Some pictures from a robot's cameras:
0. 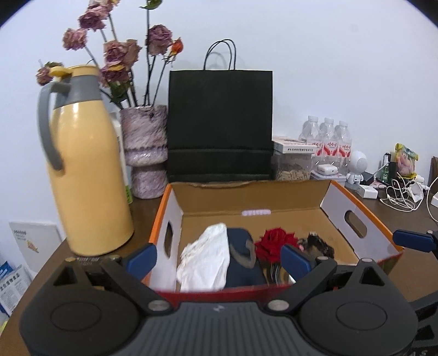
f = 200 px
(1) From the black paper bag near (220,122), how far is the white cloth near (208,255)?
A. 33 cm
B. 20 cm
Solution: A.
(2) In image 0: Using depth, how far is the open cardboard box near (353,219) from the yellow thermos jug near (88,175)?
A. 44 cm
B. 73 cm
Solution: A.
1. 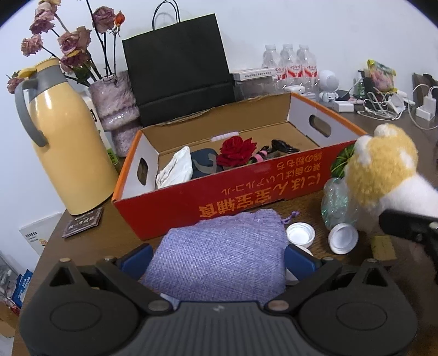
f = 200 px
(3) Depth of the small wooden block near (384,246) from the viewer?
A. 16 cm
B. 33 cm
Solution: A.
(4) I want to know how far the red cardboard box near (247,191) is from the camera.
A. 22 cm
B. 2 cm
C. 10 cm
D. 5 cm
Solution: A.
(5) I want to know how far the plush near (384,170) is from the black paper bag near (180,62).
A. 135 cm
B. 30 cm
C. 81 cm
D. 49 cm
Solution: D.
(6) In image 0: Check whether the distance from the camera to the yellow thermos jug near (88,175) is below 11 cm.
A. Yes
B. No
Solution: B.
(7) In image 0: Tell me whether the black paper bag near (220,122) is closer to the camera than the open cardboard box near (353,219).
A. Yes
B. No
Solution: B.
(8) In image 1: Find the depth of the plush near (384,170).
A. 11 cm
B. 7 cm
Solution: A.
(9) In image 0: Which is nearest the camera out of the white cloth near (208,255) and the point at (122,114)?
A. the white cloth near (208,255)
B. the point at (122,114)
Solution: A.
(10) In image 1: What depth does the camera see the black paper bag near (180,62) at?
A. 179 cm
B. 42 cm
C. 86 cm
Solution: B.
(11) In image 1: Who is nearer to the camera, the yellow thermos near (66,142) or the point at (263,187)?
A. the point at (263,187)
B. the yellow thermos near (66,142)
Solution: A.
